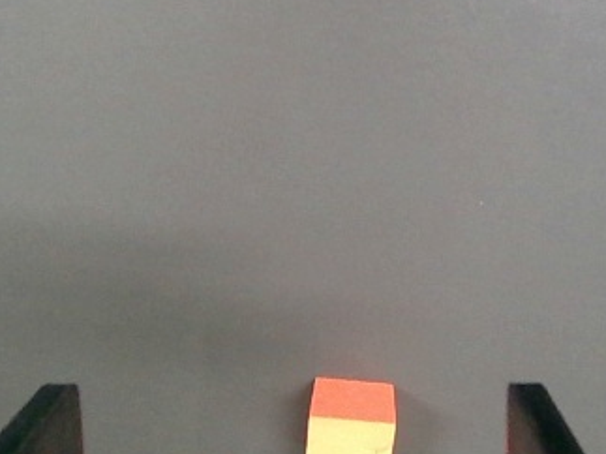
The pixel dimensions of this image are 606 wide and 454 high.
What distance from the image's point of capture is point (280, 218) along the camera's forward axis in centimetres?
54.5

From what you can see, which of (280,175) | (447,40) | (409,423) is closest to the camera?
(447,40)

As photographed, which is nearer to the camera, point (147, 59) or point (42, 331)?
point (147, 59)

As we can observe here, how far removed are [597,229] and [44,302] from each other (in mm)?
423

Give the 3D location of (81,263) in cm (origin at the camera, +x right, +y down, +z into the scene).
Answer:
(-16.9, 2.7, 56.8)

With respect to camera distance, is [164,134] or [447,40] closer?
[447,40]

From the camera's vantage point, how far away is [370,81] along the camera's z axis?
51.5cm

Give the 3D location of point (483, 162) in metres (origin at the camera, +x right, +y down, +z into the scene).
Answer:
(0.131, -0.047, 0.522)

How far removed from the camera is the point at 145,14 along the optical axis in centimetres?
51.8

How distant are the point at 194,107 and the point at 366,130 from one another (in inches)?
5.03

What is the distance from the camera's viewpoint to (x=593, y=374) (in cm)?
55.2

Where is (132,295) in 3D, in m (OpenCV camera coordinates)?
(-0.131, 0.051, 0.570)

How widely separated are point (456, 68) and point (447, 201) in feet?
0.319

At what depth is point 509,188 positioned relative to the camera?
52.4 cm

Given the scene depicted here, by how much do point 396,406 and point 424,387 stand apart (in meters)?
0.026

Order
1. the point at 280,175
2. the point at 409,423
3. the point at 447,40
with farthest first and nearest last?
1. the point at 409,423
2. the point at 280,175
3. the point at 447,40

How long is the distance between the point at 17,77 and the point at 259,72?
182mm

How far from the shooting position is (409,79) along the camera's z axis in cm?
51.2

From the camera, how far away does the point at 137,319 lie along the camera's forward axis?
57.4 centimetres

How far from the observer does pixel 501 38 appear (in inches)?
19.68

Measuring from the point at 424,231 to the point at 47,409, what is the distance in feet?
1.374

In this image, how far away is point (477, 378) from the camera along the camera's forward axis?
560 mm

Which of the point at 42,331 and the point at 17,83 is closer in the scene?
the point at 17,83
